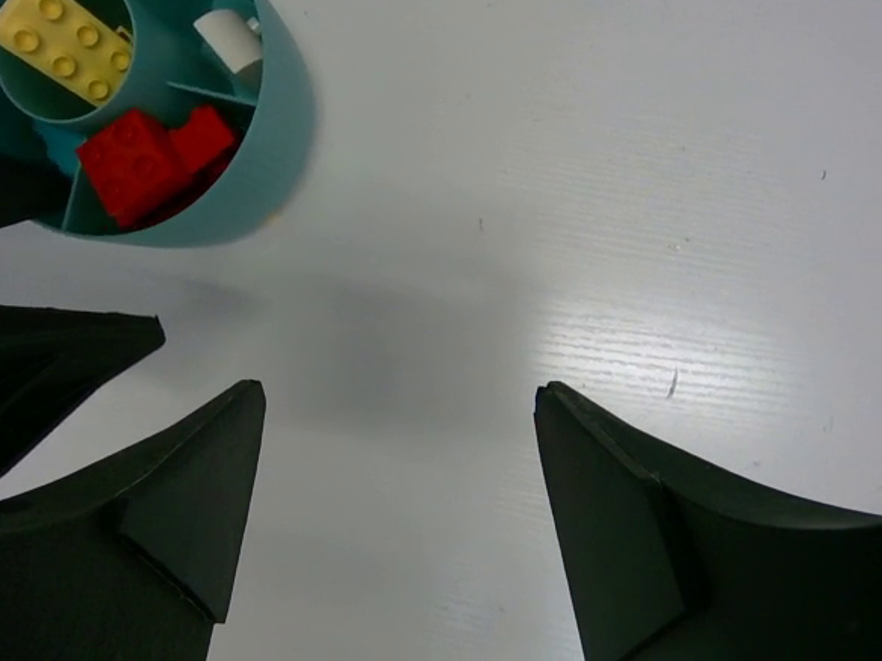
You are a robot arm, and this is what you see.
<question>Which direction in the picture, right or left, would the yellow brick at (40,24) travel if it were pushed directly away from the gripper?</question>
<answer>left</answer>
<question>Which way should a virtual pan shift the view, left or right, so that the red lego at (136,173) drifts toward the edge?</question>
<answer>right</answer>
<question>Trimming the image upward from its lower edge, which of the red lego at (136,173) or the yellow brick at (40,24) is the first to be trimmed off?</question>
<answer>the red lego</answer>
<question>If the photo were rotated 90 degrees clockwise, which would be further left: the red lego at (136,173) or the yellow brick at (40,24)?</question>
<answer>the red lego</answer>
